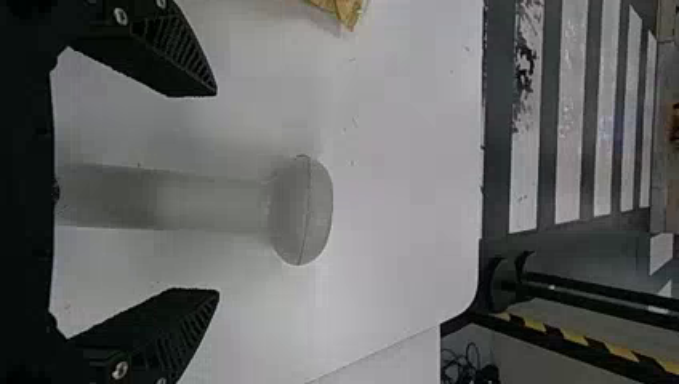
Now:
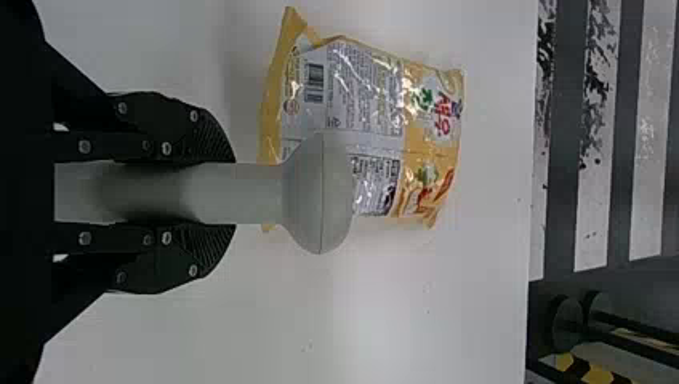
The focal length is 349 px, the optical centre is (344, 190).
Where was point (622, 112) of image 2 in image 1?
[547, 82]
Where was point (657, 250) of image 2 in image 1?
[576, 215]
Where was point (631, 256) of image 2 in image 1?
[557, 220]
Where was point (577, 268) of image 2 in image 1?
[511, 229]
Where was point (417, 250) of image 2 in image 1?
[333, 64]
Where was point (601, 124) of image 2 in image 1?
[530, 90]
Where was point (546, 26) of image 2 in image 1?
out of view
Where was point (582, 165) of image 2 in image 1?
[514, 129]
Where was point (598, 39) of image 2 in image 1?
[526, 6]
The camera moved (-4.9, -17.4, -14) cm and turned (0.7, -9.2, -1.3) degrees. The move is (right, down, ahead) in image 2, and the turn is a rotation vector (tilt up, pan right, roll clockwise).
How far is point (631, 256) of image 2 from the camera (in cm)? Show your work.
Same point in image 1: (557, 220)
Lens distortion: small
With the camera's turn undone = (557, 220) rotated by (-0.7, 9.2, 1.3) degrees = (643, 234)
Parallax in y = 234 - 256 = -22 px
Pixels from centre = 234 - 190 = 44 px
Depth = (focal length × move down - pixels from centre × move ahead) / parallax = (349 × (-17.4) - 44 × (-14)) / (-22) = (-6072.6 - (-616)) / (-22) = -5456.6 / (-22) = 248.0 cm
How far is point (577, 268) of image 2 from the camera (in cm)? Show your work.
Same point in image 1: (511, 229)
Lens distortion: small
With the camera's turn undone = (511, 229) rotated by (-0.7, 9.2, 1.3) degrees = (586, 242)
Parallax in y = 242 - 268 = -26 px
Pixels from centre = 242 - 190 = 52 px
Depth = (focal length × move down - pixels from centre × move ahead) / parallax = (349 × (-17.4) - 52 × (-14)) / (-26) = (-6072.6 - (-728)) / (-26) = -5344.6 / (-26) = 205.6 cm
